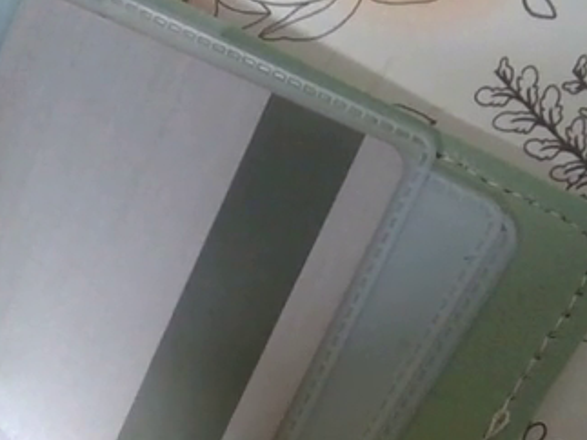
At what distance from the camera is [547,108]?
9.2 centimetres

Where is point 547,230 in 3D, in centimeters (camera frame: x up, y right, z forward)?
(-0.1, 3.1, 9.1)

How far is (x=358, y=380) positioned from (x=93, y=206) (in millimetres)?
41

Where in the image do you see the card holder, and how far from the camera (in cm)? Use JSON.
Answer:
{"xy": [538, 264], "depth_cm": 9.1}

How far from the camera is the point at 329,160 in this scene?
90mm

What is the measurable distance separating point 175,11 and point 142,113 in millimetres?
16

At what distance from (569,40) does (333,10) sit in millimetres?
29

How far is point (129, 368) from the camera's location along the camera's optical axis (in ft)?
0.296

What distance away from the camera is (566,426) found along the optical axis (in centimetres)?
9.2

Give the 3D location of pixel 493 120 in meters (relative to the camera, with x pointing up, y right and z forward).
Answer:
(0.012, 0.025, 0.094)

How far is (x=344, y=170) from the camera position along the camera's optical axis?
0.090 metres

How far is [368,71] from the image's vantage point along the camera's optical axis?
96 mm

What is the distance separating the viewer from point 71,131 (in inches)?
3.58

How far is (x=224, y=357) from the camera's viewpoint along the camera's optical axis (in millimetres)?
89

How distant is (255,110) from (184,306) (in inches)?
1.03
